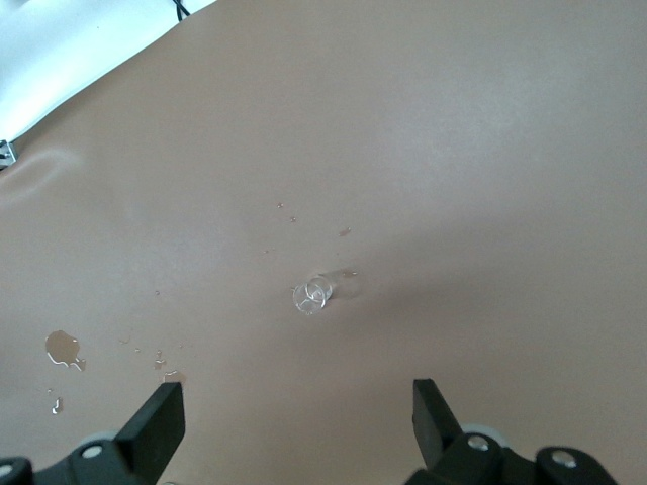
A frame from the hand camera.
Estimate the distance from the camera to pixel (236, 334). In cm, please. Answer in JSON. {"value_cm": 70.1}
Distance between pixel (236, 334) and pixel (307, 420) please
In cm, please. Answer in JSON. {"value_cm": 19.8}
Distance of pixel (42, 293) from camera < 170 cm? Answer in JSON. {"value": true}
Identify whichever of pixel (307, 420) and pixel (75, 417) lies farther from the camera. Answer in JSON. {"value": "pixel (75, 417)"}
How far back from the lens is pixel (160, 260), in cm? Answer in JSON. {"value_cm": 71.8}
